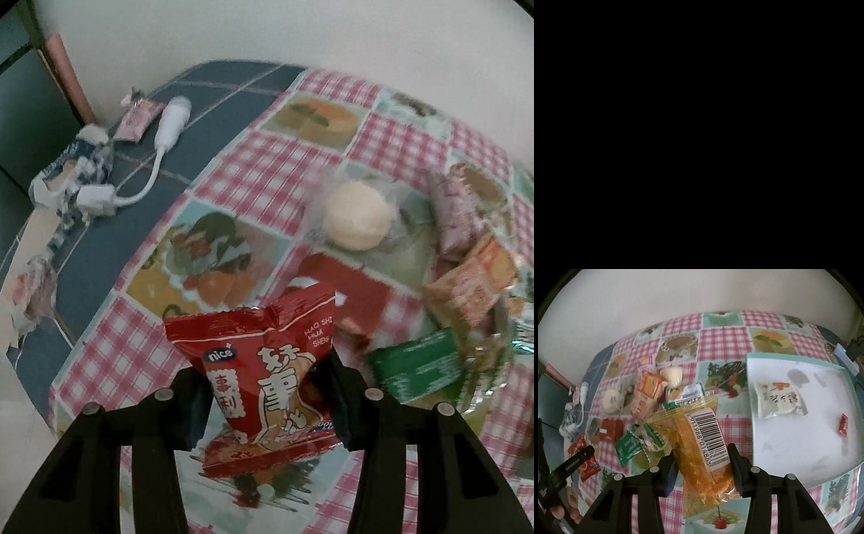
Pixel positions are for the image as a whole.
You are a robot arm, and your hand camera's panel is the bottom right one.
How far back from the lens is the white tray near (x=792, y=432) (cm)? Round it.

approximately 16 cm

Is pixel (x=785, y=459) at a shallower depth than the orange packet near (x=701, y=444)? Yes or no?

no

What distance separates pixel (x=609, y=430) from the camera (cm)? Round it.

approximately 21 cm

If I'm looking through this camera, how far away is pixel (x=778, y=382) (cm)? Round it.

approximately 17 cm

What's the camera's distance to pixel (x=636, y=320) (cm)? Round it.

approximately 34 cm

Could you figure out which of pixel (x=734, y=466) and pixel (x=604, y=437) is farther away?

pixel (x=604, y=437)

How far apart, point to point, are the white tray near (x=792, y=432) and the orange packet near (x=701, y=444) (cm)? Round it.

approximately 16 cm

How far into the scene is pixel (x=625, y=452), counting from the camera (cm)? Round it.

approximately 18 cm

